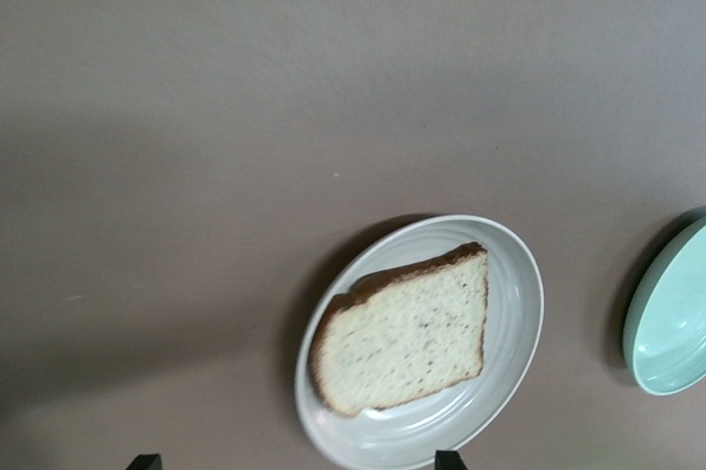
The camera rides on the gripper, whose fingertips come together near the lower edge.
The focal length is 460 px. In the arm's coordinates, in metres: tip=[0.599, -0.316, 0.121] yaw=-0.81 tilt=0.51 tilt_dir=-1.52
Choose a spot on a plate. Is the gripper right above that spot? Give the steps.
Plate: at (393, 440)
Spot straight below the gripper: (226, 313)
Gap right in the image ≈ 0.111 m
Gap up in the image ≈ -0.126 m
Image right, in the arm's axes = (cos(yaw), sin(yaw)) = (cos(-0.81), sin(-0.81)) = (0.689, -0.724)
Image up, in the arm's axes = (-sin(yaw), cos(yaw)) = (0.724, 0.689)
Move = gap right · image right + gap up · image up = 0.111 · (0.689, -0.724) + (-0.126) · (0.724, 0.689) = (-0.015, -0.167) m
Goal = tip + move = (0.599, -0.316) + (-0.015, -0.167) = (0.584, -0.483) m
Length of the move = √((-0.015)² + (-0.167)²) = 0.168 m
Lined up (within 0.02 m)? 0.168 ≥ 0.02, so no
